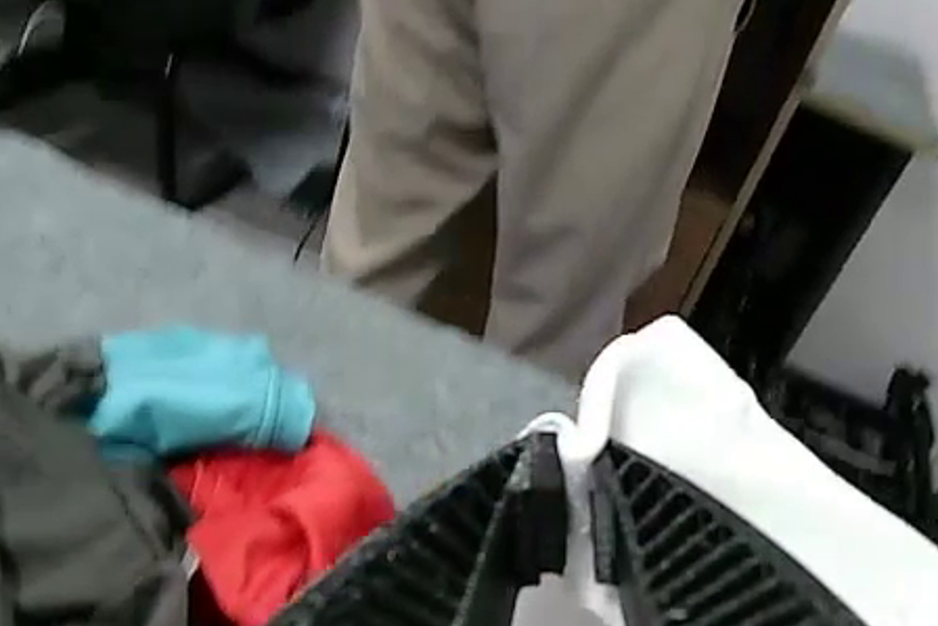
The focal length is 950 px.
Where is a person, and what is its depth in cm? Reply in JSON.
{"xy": [534, 72], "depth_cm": 74.6}
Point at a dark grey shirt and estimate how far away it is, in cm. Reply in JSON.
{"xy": [51, 551], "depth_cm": 41.8}
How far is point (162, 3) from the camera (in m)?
1.354
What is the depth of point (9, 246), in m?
0.651
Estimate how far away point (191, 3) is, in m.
1.371
